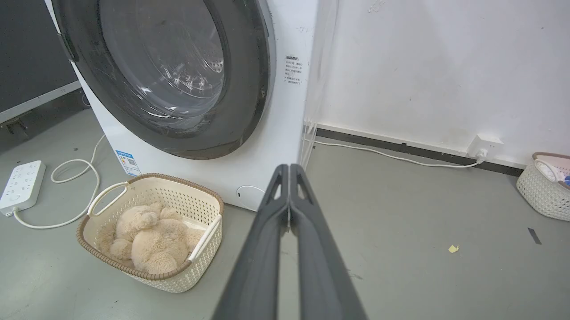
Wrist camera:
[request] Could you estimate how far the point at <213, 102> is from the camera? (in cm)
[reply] The depth is 48.6 cm.
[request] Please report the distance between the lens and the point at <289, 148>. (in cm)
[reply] Its depth is about 48.6 cm.
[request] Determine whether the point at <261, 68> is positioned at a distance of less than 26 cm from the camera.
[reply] no
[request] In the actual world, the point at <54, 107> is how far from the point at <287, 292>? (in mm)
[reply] It's about 1607 mm.
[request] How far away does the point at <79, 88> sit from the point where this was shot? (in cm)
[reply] I'd estimate 114.2 cm.
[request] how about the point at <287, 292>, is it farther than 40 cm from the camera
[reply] yes
